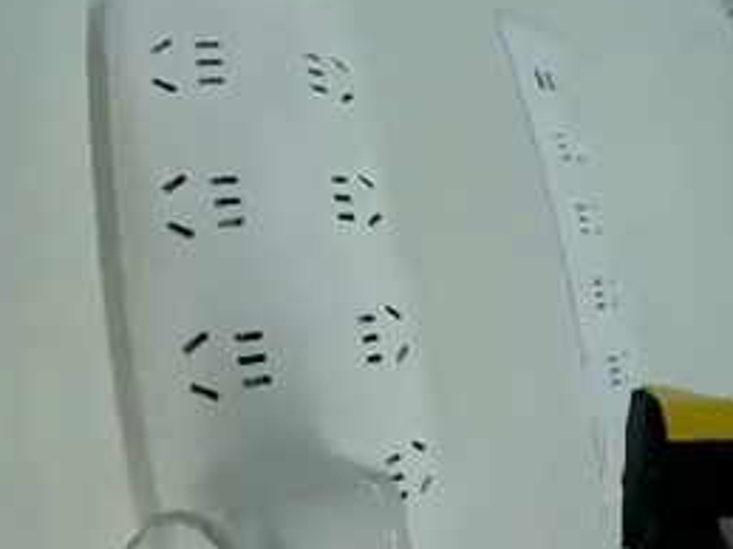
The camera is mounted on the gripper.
The camera's distance to pixel <660, 29> comes out to 490 millimetres.
The camera's distance to the power strip at pixel <253, 287> comes out to 168 millimetres.
The camera's distance to pixel <154, 148> comes out to 163 millimetres.
The camera's distance to pixel <100, 258> comes out to 171 millimetres.
The camera's distance to pixel <4, 41> comes out to 161 millimetres.
The camera's distance to pixel <137, 159> comes out to 164 millimetres.
The distance from the power strip at pixel <253, 287> to pixel <281, 414> is 37 millimetres.
